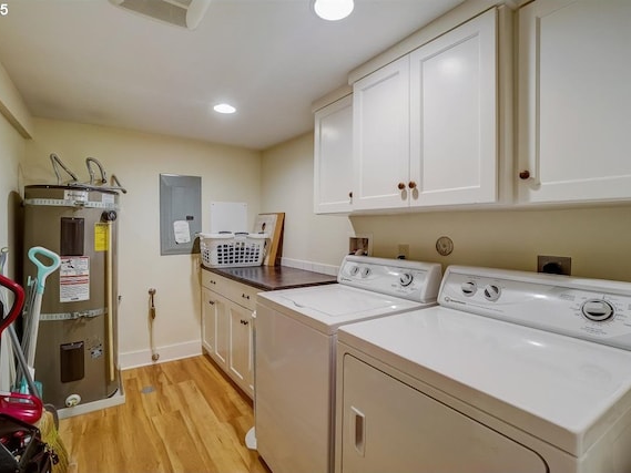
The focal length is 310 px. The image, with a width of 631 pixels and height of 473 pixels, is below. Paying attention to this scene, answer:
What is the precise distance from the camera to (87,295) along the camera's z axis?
6.99 feet

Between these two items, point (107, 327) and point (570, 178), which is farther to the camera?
point (107, 327)

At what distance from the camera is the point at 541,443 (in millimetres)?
614

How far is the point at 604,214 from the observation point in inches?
45.2

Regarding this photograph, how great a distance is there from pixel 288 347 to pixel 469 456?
0.82 metres

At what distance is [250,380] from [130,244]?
1643 mm

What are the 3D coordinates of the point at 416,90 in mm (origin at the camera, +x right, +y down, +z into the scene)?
(455, -662, 1412)

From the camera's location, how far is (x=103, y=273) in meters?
2.20

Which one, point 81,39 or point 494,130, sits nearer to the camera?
point 494,130

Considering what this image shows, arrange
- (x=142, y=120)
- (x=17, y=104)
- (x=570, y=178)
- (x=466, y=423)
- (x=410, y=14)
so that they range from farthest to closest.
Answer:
(x=142, y=120) > (x=17, y=104) > (x=410, y=14) > (x=570, y=178) > (x=466, y=423)

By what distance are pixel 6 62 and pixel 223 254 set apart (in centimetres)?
182

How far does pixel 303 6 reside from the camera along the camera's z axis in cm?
123

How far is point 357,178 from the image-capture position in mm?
1733

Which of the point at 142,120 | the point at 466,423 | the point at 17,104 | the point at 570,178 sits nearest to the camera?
the point at 466,423

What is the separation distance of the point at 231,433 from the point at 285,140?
2.46 m

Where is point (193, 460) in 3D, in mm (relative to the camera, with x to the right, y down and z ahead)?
(-672, 1232, 1702)

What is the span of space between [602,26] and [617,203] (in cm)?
55

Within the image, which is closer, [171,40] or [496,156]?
[496,156]

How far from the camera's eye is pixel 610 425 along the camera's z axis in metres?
0.65

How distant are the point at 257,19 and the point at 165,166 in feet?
6.57

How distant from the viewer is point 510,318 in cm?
117

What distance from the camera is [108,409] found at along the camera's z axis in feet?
7.15

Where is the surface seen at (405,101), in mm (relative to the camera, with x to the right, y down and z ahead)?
(420, -634, 1464)
